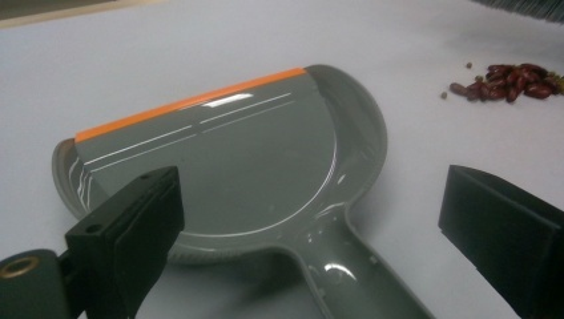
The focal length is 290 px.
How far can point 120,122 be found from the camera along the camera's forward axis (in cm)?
19.5

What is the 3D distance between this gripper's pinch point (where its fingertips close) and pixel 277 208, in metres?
0.049

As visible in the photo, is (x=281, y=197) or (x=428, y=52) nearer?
(x=281, y=197)

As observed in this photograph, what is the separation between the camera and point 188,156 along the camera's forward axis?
18.0 cm

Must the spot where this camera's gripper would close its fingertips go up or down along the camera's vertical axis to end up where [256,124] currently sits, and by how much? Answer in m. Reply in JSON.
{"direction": "up", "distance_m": 0.032}

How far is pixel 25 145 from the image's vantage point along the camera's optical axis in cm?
18.8

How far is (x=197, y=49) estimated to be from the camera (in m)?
0.275

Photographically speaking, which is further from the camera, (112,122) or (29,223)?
(112,122)

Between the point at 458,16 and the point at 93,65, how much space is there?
387 mm

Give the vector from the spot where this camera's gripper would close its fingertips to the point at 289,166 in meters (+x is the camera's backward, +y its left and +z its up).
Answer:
(-0.063, 0.005, 0.003)

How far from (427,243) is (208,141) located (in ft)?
0.459

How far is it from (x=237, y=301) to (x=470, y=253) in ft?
0.304

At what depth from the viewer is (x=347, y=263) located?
0.128 m

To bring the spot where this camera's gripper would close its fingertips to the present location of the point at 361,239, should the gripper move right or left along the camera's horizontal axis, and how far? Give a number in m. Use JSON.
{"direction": "right", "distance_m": 0.029}

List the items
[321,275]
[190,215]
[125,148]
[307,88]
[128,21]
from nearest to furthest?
[321,275] → [190,215] → [125,148] → [307,88] → [128,21]

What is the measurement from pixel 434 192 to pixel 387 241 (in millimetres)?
46

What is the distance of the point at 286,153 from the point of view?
183 mm

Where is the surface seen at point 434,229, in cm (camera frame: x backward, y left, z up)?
(-15.0, -7.9, -3.6)

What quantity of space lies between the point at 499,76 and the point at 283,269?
238mm

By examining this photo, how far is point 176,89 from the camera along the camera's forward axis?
231 mm

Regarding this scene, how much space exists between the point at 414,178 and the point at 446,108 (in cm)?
8.2

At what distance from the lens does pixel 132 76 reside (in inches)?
9.57

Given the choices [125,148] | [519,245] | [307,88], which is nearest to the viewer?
[519,245]

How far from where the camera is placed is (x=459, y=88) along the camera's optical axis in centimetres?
22.9

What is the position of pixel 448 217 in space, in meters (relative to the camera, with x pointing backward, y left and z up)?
(-0.085, -0.049, -0.017)

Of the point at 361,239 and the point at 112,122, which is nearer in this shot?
the point at 361,239

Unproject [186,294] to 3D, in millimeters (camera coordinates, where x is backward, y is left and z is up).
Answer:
(-127, 42, -60)
